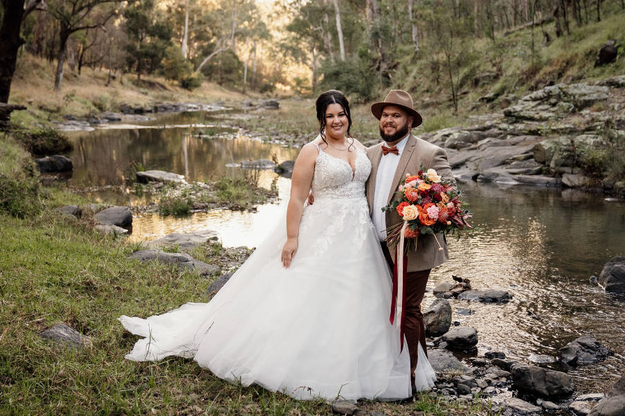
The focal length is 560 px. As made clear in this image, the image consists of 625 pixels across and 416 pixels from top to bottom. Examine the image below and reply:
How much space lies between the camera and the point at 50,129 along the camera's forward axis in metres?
19.8

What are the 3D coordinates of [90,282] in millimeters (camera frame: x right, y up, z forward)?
(-2461, -821, 6400)

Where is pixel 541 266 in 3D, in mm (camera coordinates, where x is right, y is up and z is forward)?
(3599, -918, 8548)

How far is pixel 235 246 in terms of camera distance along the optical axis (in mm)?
9717

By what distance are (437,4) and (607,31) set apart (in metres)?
18.4

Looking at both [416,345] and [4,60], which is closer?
[416,345]

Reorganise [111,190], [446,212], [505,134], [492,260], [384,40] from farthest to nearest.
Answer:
[384,40] > [505,134] > [111,190] > [492,260] > [446,212]

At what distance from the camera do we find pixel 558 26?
81.6ft

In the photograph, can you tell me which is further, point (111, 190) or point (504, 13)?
point (504, 13)

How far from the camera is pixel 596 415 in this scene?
4.00 meters

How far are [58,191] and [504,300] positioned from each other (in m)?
9.99

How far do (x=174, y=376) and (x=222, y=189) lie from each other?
9.86m

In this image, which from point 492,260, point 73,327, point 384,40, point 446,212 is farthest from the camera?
point 384,40

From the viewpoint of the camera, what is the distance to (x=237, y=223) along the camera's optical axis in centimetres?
1157

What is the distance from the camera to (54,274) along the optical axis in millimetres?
6439

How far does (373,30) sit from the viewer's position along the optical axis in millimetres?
34111

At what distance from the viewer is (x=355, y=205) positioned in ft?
15.4

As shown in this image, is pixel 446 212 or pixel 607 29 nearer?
pixel 446 212

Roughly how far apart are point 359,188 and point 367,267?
71 centimetres

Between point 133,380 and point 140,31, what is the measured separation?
53611mm

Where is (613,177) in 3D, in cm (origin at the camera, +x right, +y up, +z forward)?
(777, 79, 1384)

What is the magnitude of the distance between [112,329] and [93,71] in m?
48.2

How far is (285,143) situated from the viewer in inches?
1007
